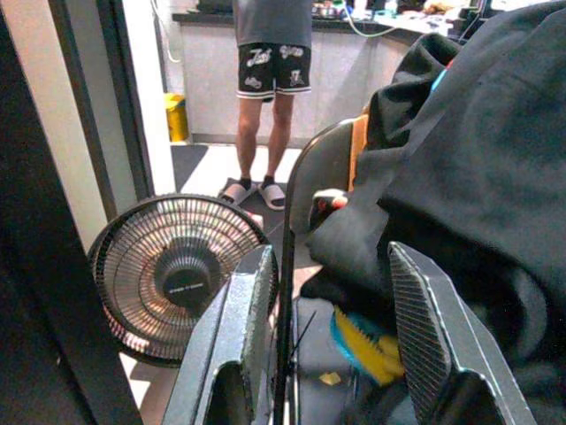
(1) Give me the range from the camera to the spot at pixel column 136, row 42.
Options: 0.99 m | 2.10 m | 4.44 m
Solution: 0.99 m
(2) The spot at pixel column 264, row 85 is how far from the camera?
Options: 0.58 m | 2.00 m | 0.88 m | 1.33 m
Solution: 1.33 m
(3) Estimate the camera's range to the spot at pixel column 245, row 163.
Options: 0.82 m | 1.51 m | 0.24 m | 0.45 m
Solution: 1.51 m
